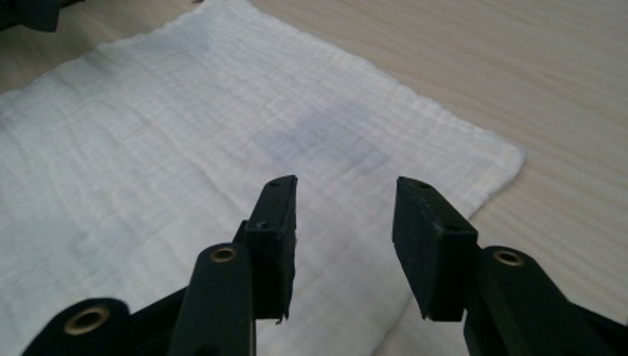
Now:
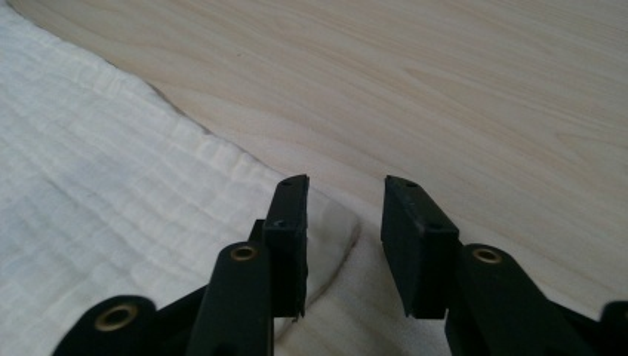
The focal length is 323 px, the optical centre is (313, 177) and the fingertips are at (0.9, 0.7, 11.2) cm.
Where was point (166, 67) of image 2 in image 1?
[373, 54]
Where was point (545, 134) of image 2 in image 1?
out of view
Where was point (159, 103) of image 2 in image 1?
[381, 74]
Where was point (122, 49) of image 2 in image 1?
[341, 40]
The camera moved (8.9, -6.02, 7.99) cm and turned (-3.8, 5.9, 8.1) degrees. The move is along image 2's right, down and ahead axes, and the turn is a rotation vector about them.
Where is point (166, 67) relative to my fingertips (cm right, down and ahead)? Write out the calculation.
Match in image 1: (373, 54)
Lens distortion: small
Corrected for the turn = (373, 54) rotated by (3.8, -5.9, -8.1) degrees = (321, 25)
Shift in x = 321 − 166 = 155 px
Pixels from centre = 321 − 313 = 8 px
Depth = (focal length × move right − pixels from centre × move ahead) / shift = (323 × 8.9 − 8 × 7.99) / 155 = (2874.7 − 63.92) / 155 = 2810.78 / 155 = 18.1 cm
Right of the camera = (x − centre x) × depth / focal length = (166 − 313) × 18.1 / 323 = -8.2 cm
Down from the camera = (y − centre y) × depth / focal length = (67 − 177) × 18.1 / 323 = -6.2 cm
From the fingertips = (right, down, depth) − fingertips = (-8.2, -6.2, 18.1) − (0.9, 0.7, 11.2) = (-9.1, -6.9, 6.9) cm
Between the fingers? no
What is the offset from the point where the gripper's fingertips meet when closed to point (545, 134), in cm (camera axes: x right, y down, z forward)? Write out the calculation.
Match in image 1: out of view, so can't triangulate
Depth ≈ 14.1 cm
Right of the camera = (x − centre x) × depth / focal length = (545 − 313) × 14.1 / 323 = 10.1 cm
Down from the camera = (y − centre y) × depth / focal length = (134 − 177) × 14.1 / 323 = -1.9 cm
From the fingertips = (right, down, depth) − fingertips = (10.1, -1.9, 14.1) − (0.9, 0.7, 11.2) = (9.2, -2.6, 2.9) cm
Between the fingers? no
